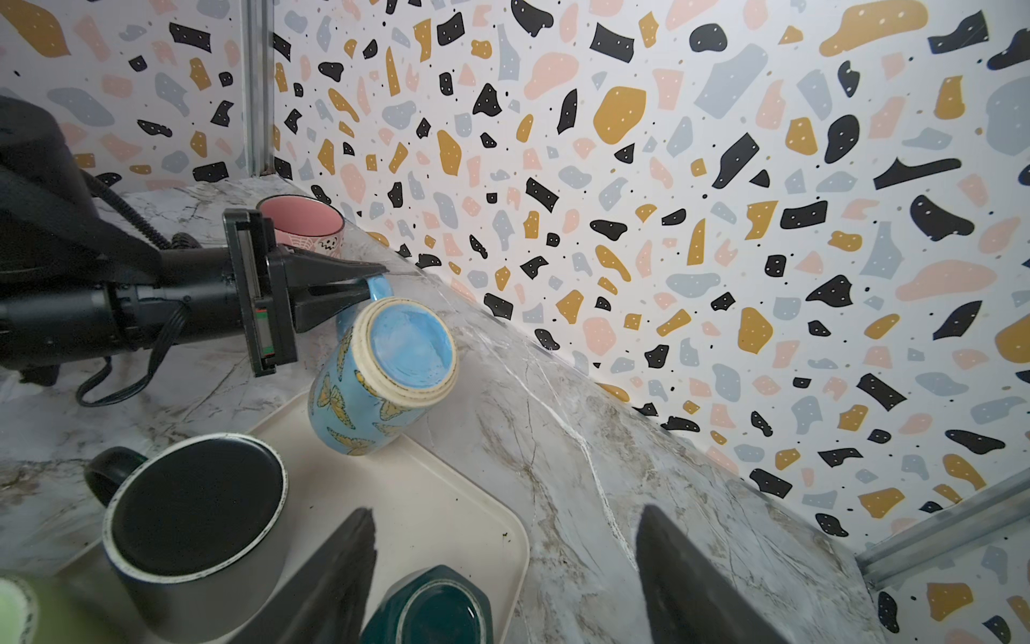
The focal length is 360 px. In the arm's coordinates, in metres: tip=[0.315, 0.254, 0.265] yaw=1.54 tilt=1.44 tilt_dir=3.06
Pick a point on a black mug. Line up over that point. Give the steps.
Black mug: at (195, 524)
Going straight down, the gripper lands: below the picture
Error right in the picture ≈ -0.122 m
Error up in the picture ≈ 0.055 m
Picture right, in the arm's axes = (cos(yaw), sin(yaw)) = (cos(1.54), sin(1.54)) = (0.031, 1.000)
Picture up, in the arm's axes = (-sin(yaw), cos(yaw)) = (-1.000, 0.031)
Move = error right × picture right + error up × picture up = -0.122 × (0.031, 1.000) + 0.055 × (-1.000, 0.031) = (-0.059, -0.120) m
New position = tip + move = (0.315, 0.254) + (-0.059, -0.120) = (0.256, 0.134) m
Distance to move = √((-0.059)² + (-0.120)²) = 0.134 m
Lined up already (within 0.02 m)? 0.134 ≥ 0.02, so no
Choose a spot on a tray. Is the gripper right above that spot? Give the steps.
Tray: at (441, 521)
Going straight down, the gripper lands: below the picture
Error right in the picture ≈ 0.028 m
Error up in the picture ≈ 0.129 m
Picture right, in the arm's axes = (cos(yaw), sin(yaw)) = (cos(1.54), sin(1.54)) = (0.031, 1.000)
Picture up, in the arm's axes = (-sin(yaw), cos(yaw)) = (-1.000, 0.031)
Move = error right × picture right + error up × picture up = 0.028 × (0.031, 1.000) + 0.129 × (-1.000, 0.031) = (-0.128, 0.032) m
New position = tip + move = (0.315, 0.254) + (-0.128, 0.032) = (0.187, 0.286) m
Distance to move = √((-0.128)² + 0.032²) = 0.132 m
Lined up (within 0.02 m)? 0.132 ≥ 0.02, so no
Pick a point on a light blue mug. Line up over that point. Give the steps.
Light blue mug: at (388, 374)
Going straight down, the gripper lands: below the picture
Error right in the picture ≈ -0.048 m
Error up in the picture ≈ 0.129 m
Picture right, in the arm's axes = (cos(yaw), sin(yaw)) = (cos(1.54), sin(1.54)) = (0.031, 1.000)
Picture up, in the arm's axes = (-sin(yaw), cos(yaw)) = (-1.000, 0.031)
Move = error right × picture right + error up × picture up = -0.048 × (0.031, 1.000) + 0.129 × (-1.000, 0.031) = (-0.130, -0.044) m
New position = tip + move = (0.315, 0.254) + (-0.130, -0.044) = (0.185, 0.210) m
Distance to move = √((-0.130)² + (-0.044)²) = 0.137 m
Lined up already (within 0.02 m)? 0.137 ≥ 0.02, so no
